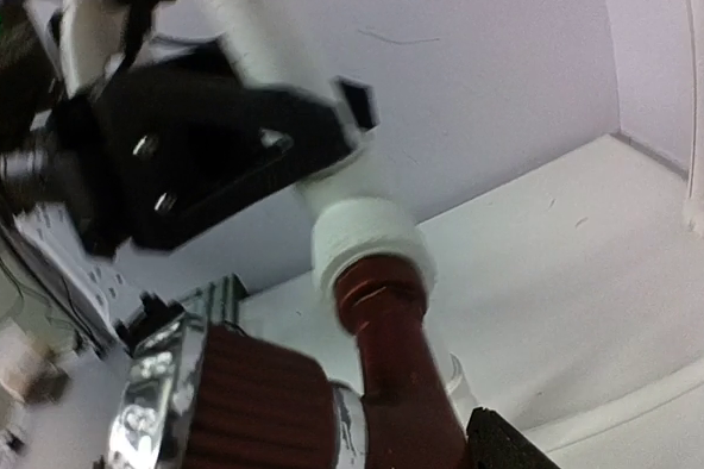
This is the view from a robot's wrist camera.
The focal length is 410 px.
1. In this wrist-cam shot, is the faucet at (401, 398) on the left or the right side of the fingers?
right
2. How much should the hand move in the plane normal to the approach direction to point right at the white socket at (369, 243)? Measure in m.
right 0.009 m; up 0.033 m
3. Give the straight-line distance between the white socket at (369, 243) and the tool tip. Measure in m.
around 0.054 m
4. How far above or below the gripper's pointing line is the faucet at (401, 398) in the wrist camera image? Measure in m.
up 0.022 m
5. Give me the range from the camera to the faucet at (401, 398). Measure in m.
around 0.078 m
